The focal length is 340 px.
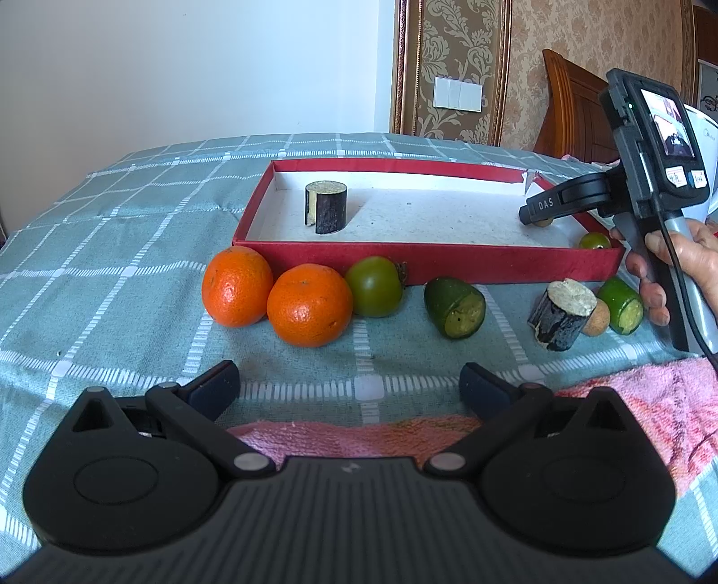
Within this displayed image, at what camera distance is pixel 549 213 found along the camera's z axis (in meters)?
0.24

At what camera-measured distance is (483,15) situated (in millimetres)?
683

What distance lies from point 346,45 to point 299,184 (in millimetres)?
646

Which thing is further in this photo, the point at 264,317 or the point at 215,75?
the point at 215,75

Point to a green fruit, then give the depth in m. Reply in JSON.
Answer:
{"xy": [375, 293], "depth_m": 0.178}

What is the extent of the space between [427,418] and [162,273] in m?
0.20

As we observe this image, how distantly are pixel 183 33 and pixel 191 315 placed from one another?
0.81m

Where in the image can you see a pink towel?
(637,404)

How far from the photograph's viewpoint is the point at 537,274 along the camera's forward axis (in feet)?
0.72

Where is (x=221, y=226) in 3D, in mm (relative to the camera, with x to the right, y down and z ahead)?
(-115, -52, 281)

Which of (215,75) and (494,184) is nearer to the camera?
(494,184)

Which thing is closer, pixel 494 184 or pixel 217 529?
pixel 217 529

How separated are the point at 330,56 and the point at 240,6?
0.929 feet

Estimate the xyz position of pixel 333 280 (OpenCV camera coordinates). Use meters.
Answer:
(-0.008, -0.002, 0.165)

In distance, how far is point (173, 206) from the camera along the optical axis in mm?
319

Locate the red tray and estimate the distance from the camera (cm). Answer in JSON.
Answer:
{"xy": [431, 263], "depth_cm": 20.8}

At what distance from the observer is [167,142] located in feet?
2.39

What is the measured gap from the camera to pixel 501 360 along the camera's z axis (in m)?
0.17

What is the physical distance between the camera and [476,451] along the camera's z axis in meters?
0.06

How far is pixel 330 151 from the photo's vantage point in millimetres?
498
